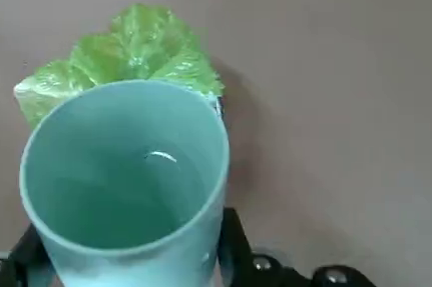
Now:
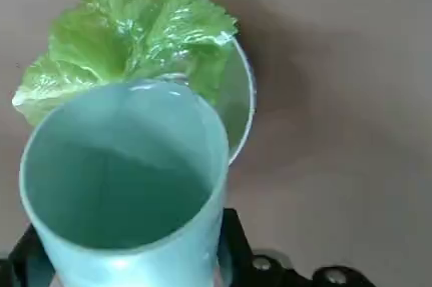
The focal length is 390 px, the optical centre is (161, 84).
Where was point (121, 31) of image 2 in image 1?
[131, 64]
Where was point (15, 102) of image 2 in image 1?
[17, 89]
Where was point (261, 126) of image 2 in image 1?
hidden
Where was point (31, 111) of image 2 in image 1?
[27, 103]
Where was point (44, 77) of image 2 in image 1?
[53, 76]
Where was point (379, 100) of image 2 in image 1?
[310, 190]
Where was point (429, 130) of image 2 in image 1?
[341, 226]
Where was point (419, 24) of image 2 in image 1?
[355, 141]
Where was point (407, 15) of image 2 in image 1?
[349, 131]
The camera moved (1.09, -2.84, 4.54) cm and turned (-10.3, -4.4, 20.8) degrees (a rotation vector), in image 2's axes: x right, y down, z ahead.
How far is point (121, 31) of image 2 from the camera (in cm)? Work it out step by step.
Same point in image 1: (131, 64)
Lens distortion: small
With the camera's turn undone = (131, 64) rotated by (10.3, 4.4, -20.8) degrees = (142, 1)
Disparity in y = 1 − 31 = -30 px
Pixels from centre = 1 − 84 = -83 px
Depth = (focal length × move down − pixels from centre × move ahead) / disparity = (390 × (-2.84) − (-83) × 4.54) / (-30) = (-1107.6 − (-376.82)) / (-30) = -730.78 / (-30) = 24.4 cm
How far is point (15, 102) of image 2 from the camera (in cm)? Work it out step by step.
Same point in image 1: (17, 89)
Lens distortion: small
With the camera's turn undone = (17, 89) rotated by (10.3, 4.4, -20.8) degrees = (48, 65)
Disparity in y = 65 − 102 = -37 px
Pixels from centre = 65 − 84 = -19 px
Depth = (focal length × move down − pixels from centre × move ahead) / disparity = (390 × (-2.84) − (-19) × 4.54) / (-37) = (-1107.6 − (-86.26)) / (-37) = -1021.34 / (-37) = 27.6 cm
